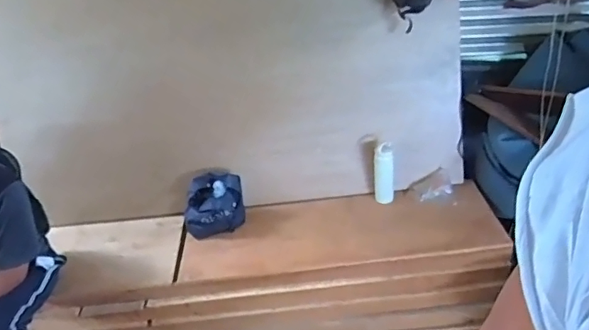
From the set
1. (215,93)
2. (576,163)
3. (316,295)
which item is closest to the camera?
(576,163)

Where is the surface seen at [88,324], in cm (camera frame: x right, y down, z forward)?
(-65.3, 50.7, 159.3)

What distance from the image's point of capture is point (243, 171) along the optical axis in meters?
1.823

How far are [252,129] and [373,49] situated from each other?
1.645 feet

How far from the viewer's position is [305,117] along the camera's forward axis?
1.752 meters

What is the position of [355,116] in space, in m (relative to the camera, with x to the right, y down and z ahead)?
(0.212, -0.168, 1.733)

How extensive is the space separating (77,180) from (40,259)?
42.9 cm

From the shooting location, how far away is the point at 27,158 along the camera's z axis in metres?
1.795

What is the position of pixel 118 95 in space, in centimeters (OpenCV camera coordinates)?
(-64.9, -25.6, 185.9)

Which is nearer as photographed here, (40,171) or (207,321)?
(207,321)

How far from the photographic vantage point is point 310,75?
1730mm

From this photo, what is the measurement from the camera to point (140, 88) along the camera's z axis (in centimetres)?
184.5

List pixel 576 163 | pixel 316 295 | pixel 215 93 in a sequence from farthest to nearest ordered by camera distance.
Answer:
pixel 215 93
pixel 316 295
pixel 576 163

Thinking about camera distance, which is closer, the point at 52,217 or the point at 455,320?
the point at 455,320

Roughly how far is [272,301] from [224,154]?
555 mm

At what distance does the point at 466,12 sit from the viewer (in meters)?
1.728

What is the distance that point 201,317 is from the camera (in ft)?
5.229

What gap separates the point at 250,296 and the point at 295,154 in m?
0.515

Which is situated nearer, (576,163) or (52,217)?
(576,163)

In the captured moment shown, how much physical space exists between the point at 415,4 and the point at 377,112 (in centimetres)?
38.4

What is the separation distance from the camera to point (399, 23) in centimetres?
165.2

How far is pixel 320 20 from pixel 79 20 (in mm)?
880

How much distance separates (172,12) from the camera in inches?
70.55
